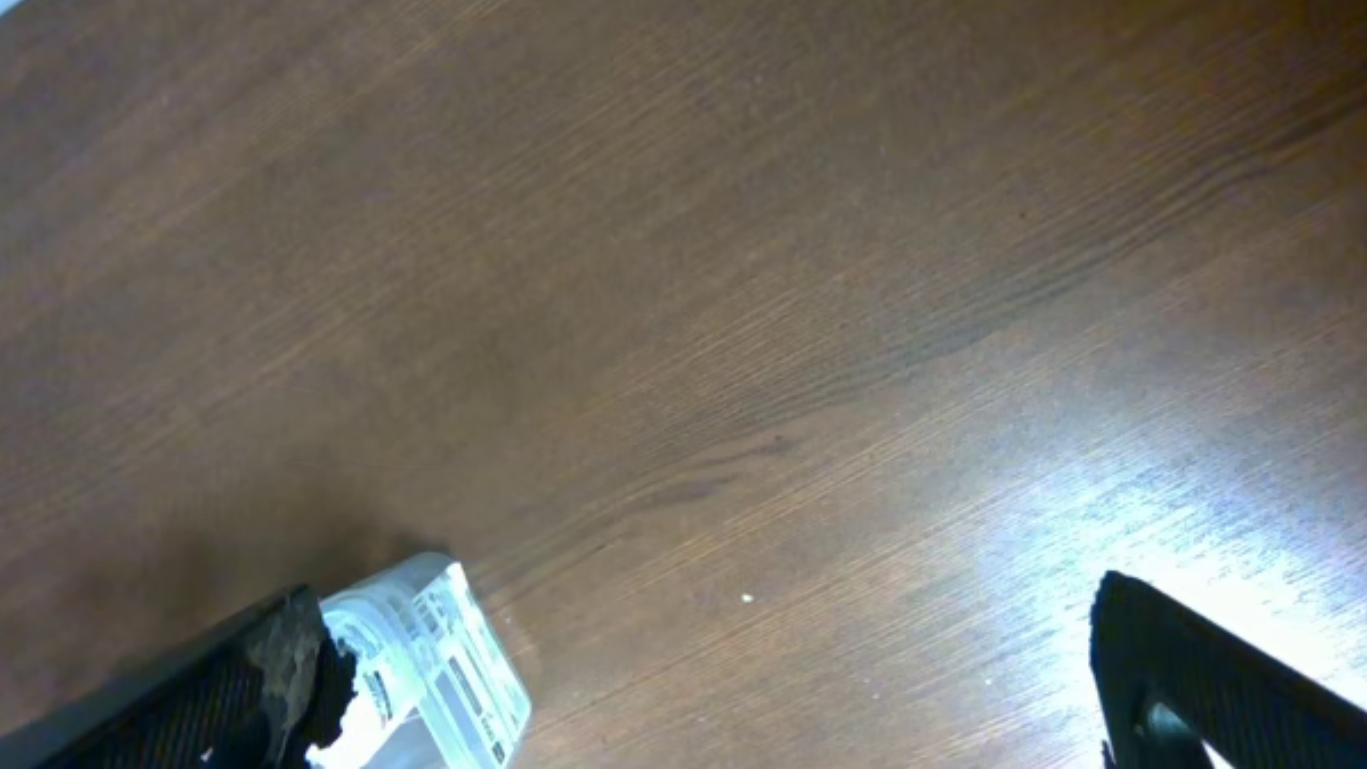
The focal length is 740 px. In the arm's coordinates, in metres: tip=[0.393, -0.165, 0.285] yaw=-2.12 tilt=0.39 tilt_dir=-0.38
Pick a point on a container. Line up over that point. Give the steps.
Container: at (437, 715)
Spot straight below the gripper: (721, 395)
Offset right in the image ~ -0.117 m
Offset up in the image ~ -0.129 m
Image right, in the arm's axes = (cos(yaw), sin(yaw)) = (cos(-2.12), sin(-2.12)) = (-0.522, -0.853)
Image up, in the arm's axes = (-sin(yaw), cos(yaw)) = (0.853, -0.522)
Move = offset right * image right + offset up * image up = -0.117 * (-0.522, -0.853) + (-0.129) * (0.853, -0.522) = (-0.049, 0.167) m
Goal = tip + move = (0.393, -0.165) + (-0.049, 0.167) = (0.344, 0.002) m
Distance to move = sqrt((-0.049)**2 + 0.167**2) = 0.174 m
Already lined up (within 0.02 m)? 0.174 >= 0.02, so no
